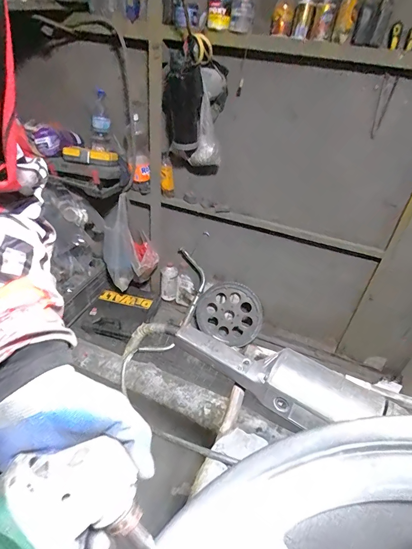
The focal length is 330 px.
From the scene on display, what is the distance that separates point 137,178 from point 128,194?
0.290 feet

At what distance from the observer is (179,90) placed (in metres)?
1.072

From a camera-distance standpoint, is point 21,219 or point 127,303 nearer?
point 21,219

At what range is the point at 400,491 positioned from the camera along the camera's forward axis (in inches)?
11.63

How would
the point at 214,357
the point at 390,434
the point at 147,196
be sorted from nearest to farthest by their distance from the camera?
1. the point at 390,434
2. the point at 214,357
3. the point at 147,196

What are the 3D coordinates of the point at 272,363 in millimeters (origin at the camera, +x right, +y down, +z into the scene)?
(105, 140, 522)

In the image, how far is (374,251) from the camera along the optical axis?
1236 mm

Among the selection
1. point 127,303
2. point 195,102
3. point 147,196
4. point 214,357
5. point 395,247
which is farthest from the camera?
point 127,303

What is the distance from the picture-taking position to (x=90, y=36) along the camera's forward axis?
1068 mm

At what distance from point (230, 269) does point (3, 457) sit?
1202 mm

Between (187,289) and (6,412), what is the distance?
1.230 metres

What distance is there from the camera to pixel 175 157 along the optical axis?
49.24 inches

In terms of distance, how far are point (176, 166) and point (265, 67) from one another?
453mm

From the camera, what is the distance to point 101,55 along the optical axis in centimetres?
118.3

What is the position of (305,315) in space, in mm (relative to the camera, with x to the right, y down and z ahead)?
(459, 187, 1526)

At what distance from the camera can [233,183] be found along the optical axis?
176.4 centimetres

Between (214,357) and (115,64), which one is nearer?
(214,357)

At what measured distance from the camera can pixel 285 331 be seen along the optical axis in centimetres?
158.2

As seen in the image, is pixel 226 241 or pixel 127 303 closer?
pixel 226 241

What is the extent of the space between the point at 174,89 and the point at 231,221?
1.656 ft

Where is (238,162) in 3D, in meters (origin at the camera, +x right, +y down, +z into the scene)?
(0.163, -0.564, 1.663)

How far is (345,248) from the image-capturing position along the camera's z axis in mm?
1290

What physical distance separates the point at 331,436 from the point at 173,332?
0.321m
